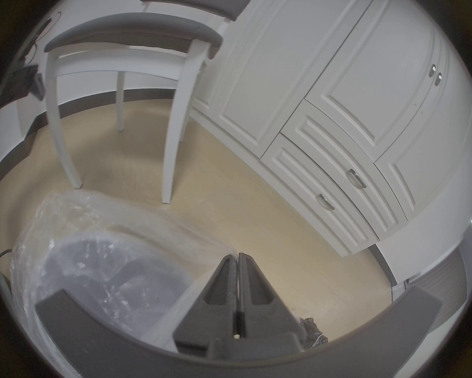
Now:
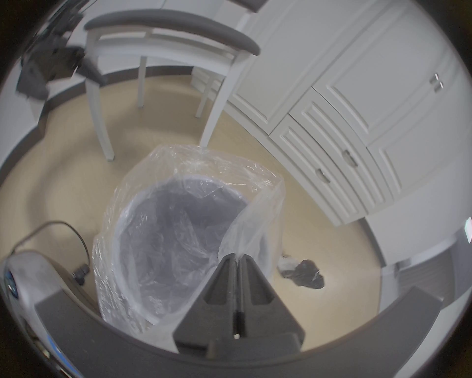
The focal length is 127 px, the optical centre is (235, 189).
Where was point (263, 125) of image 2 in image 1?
[253, 148]
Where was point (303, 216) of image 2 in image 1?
[304, 253]
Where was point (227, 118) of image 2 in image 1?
[215, 143]
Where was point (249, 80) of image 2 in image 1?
[236, 99]
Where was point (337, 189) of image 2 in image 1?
[343, 216]
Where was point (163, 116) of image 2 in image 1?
[142, 140]
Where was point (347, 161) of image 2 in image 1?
[353, 182]
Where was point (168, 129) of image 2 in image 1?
[144, 155]
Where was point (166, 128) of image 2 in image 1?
[142, 153]
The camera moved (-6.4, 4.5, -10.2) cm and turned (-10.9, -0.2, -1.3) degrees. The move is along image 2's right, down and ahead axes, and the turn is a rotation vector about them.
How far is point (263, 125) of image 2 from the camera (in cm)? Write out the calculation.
In image 1: (253, 148)
Lens distortion: small
Without the rotation = (253, 148) rotated by (10.9, 0.2, 1.3) degrees = (256, 120)
Shift in x = 256 - 263 = -7 px, too small to triangulate
Depth: about 71.3 cm
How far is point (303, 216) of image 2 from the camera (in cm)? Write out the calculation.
In image 1: (304, 253)
Lens distortion: too large to triangulate
Depth: about 64.6 cm
